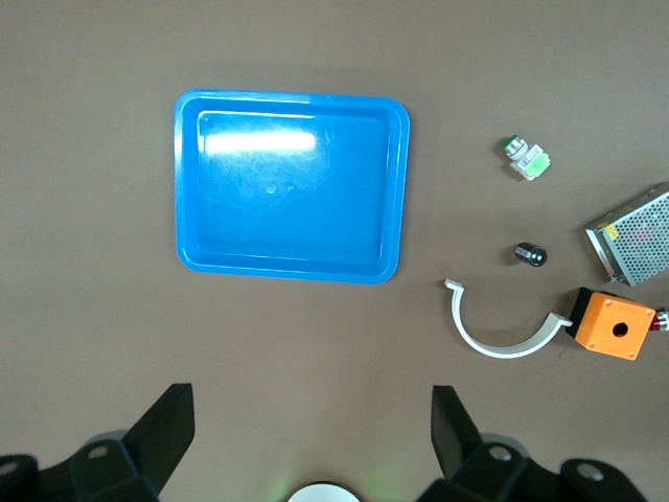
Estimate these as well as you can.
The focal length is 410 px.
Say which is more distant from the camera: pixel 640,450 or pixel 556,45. Pixel 640,450
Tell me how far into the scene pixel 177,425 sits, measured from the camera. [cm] About 13.6cm
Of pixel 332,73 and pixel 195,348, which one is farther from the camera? Pixel 195,348
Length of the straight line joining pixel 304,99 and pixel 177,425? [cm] About 50.2cm
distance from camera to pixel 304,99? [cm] About 55.8cm
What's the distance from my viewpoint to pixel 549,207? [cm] About 59.6cm
